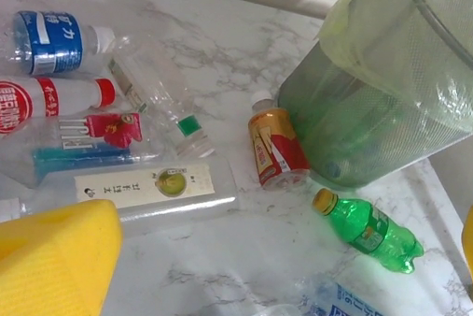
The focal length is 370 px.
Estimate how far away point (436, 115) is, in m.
0.389
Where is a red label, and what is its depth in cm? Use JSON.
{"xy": [10, 99], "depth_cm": 31.1}
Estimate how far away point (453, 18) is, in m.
0.533
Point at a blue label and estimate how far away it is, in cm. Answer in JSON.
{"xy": [53, 31], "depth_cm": 36.0}
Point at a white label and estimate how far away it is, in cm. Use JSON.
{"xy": [128, 188], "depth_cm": 32.1}
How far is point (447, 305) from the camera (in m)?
0.544
